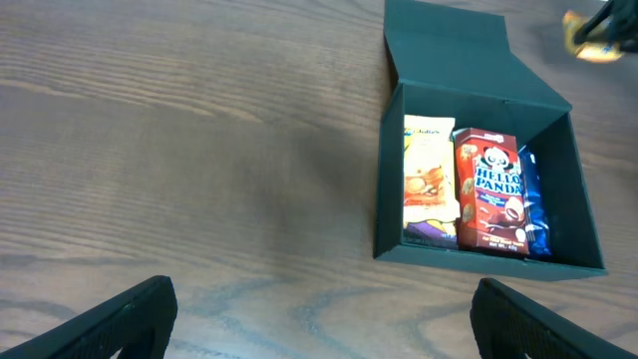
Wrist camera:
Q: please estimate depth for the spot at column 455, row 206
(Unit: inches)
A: Roughly 13.7 inches.
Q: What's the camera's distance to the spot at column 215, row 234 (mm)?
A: It's roughly 346 millimetres from the lens.
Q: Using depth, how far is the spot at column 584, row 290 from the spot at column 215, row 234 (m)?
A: About 0.418 metres apart.
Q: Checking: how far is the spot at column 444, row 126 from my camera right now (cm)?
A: I'd say 36.9 centimetres.
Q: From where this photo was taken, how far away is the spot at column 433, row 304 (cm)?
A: Close to 34.1 centimetres.
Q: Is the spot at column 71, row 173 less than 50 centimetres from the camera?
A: yes
